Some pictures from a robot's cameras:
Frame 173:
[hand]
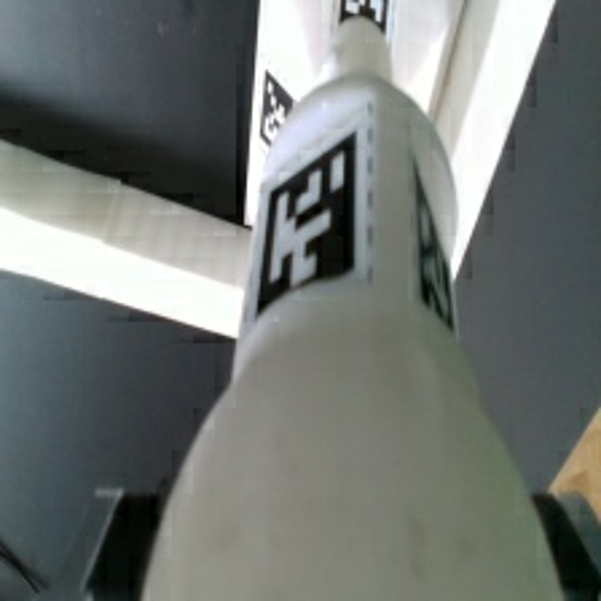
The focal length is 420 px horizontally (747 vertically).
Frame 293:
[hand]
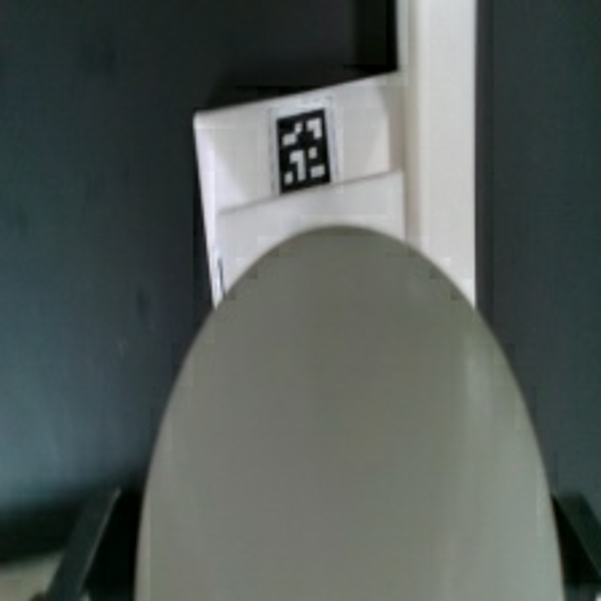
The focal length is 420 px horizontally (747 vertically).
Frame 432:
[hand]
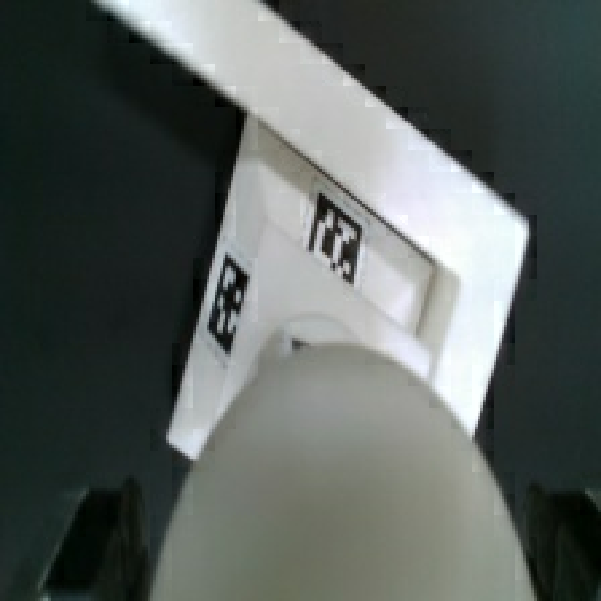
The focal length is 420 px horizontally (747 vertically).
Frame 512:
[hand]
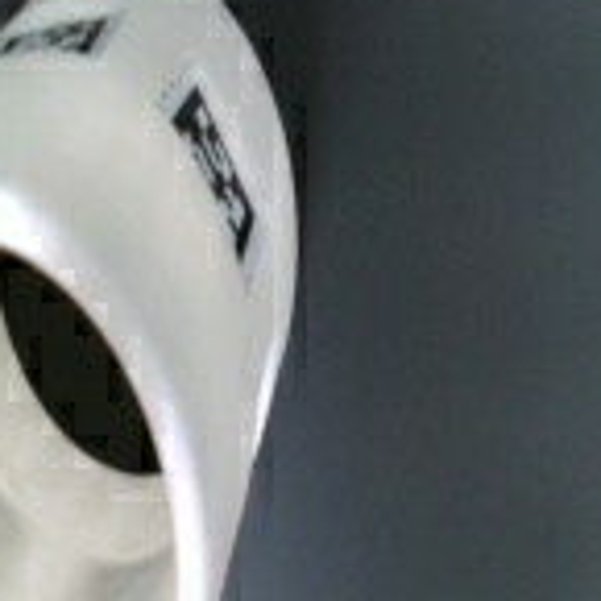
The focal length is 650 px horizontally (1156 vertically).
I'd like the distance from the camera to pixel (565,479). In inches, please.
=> 8.0
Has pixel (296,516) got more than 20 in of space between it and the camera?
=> no
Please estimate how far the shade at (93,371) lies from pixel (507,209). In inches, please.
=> 4.8
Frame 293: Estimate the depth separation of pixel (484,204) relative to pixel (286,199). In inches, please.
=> 2.5
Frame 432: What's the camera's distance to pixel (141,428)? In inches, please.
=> 7.7
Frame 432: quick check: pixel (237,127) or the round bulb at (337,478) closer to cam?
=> round bulb at (337,478)
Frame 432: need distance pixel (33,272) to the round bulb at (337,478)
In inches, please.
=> 6.6
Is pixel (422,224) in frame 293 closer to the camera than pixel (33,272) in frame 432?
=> yes
